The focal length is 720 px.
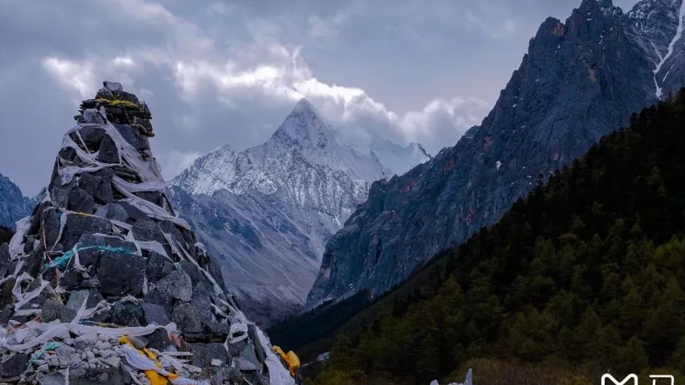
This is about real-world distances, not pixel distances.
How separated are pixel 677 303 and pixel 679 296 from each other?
1.89 feet

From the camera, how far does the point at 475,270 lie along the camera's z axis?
2751 inches

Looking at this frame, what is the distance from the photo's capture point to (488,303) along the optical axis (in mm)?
61524

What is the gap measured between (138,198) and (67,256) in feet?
14.2

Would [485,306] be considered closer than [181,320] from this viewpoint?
No

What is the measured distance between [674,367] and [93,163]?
122ft

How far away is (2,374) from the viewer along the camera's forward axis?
64.5 ft

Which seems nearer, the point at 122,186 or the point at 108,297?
the point at 108,297

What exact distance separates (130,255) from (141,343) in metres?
3.49

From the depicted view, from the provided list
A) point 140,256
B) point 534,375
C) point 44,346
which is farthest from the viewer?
point 534,375

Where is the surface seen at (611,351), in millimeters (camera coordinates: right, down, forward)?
(18168, 10758, 48894)

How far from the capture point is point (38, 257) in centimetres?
2448

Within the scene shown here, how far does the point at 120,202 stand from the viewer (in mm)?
26406

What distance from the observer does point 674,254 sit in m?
58.3

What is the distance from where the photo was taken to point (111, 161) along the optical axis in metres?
28.0

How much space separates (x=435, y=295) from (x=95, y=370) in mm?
54202

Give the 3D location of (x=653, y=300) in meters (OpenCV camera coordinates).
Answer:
(22.87, 7.92, 53.13)

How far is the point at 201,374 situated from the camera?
2181 centimetres

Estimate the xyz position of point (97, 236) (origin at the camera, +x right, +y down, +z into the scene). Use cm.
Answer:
(-802, 145, 2382)

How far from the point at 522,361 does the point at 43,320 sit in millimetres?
38588

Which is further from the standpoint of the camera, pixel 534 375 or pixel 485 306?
pixel 485 306

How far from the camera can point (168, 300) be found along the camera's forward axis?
23748mm

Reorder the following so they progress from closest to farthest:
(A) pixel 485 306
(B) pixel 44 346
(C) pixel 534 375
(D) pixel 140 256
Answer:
(B) pixel 44 346, (D) pixel 140 256, (C) pixel 534 375, (A) pixel 485 306
